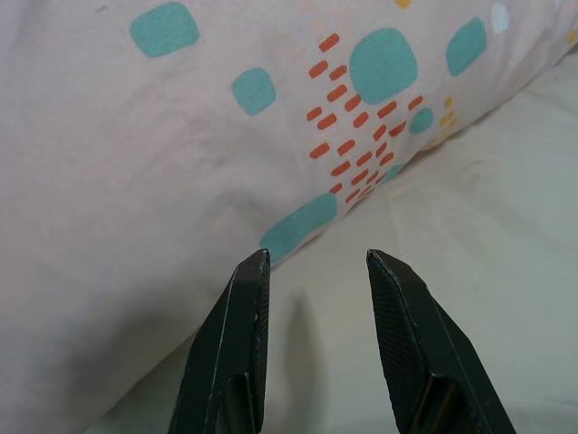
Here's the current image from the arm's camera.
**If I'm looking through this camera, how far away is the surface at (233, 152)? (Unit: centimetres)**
about 14.6 centimetres

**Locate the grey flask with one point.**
no grey flask in view

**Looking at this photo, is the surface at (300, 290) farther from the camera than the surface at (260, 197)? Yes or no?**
yes

